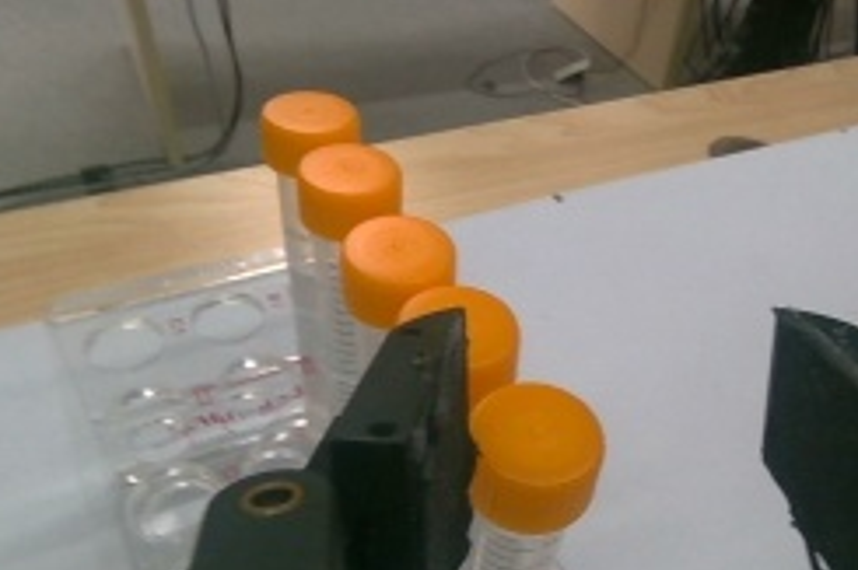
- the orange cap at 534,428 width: 1.8 centimeters
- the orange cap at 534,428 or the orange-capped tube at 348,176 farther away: the orange-capped tube
